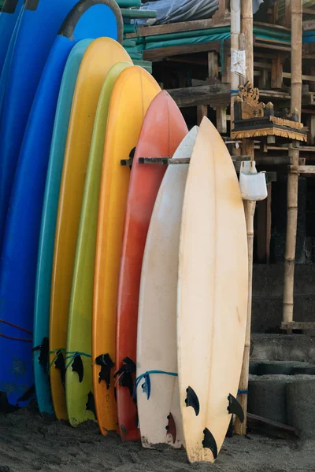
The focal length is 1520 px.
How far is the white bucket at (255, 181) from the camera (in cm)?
864.1
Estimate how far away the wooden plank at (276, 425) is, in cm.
930.5
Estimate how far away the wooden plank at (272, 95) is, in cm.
1682.8
